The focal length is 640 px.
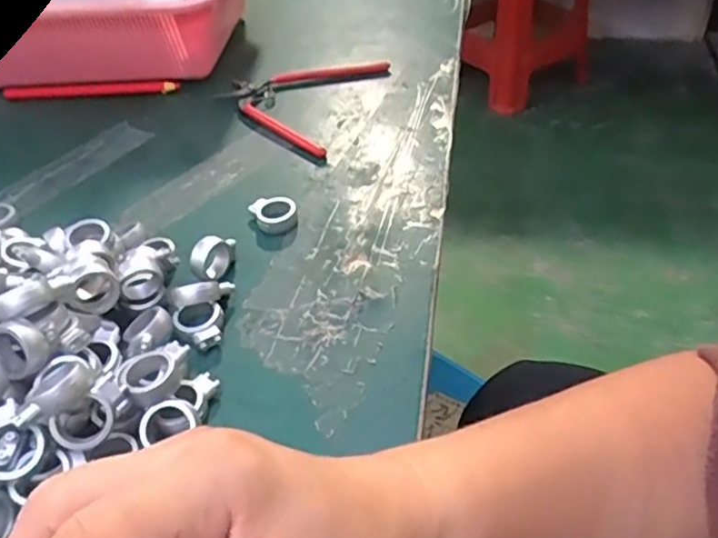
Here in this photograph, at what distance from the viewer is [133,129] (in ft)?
1.676

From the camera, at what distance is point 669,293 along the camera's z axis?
51.13 inches

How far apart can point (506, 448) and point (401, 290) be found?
127 mm

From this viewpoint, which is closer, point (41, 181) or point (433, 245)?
point (433, 245)

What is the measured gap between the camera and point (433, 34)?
0.580 meters

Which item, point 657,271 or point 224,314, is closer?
point 224,314

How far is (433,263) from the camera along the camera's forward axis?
36.5 cm

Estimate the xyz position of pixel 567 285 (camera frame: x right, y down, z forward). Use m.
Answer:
(0.433, 0.035, 1.322)

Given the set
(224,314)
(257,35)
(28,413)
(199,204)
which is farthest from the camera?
(257,35)

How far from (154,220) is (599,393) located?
0.960 ft

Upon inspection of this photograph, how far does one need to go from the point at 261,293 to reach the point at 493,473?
17.7 centimetres

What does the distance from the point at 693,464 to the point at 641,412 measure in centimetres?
2.8

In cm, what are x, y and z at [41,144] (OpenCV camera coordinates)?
(-26.5, -10.4, 52.8)

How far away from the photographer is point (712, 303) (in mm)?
1297

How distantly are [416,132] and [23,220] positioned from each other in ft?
0.922

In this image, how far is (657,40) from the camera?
217.6 centimetres

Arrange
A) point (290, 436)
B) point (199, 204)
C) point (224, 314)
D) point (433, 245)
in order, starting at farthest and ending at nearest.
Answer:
point (199, 204), point (433, 245), point (224, 314), point (290, 436)

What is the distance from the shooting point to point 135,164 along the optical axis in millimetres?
478

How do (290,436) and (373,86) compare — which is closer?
(290,436)

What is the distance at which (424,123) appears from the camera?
471 millimetres

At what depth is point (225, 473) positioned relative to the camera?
16.6 centimetres

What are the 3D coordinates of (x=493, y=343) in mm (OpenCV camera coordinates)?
(261, 145, 1232)

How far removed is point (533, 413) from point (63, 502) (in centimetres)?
18.4
